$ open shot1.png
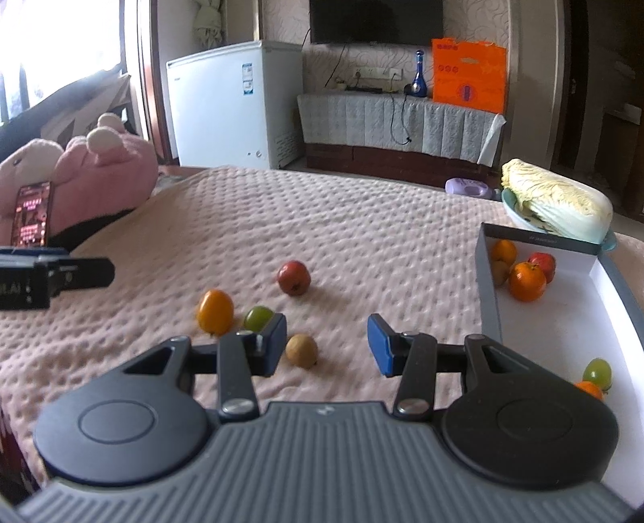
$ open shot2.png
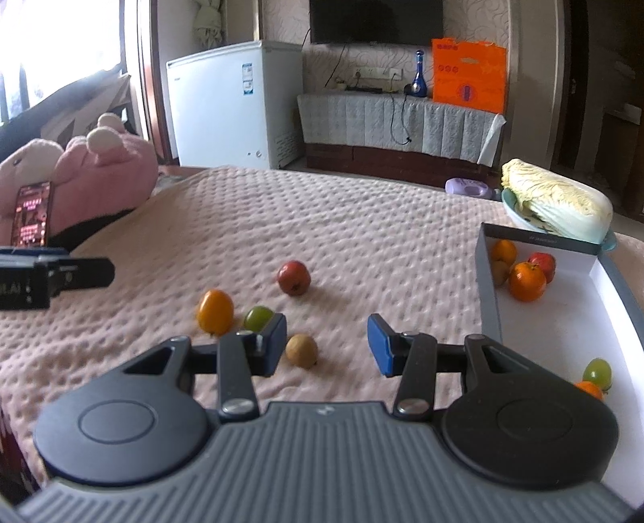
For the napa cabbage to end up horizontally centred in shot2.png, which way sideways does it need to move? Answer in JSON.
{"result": "left"}
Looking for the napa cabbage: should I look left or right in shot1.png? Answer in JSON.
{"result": "right"}
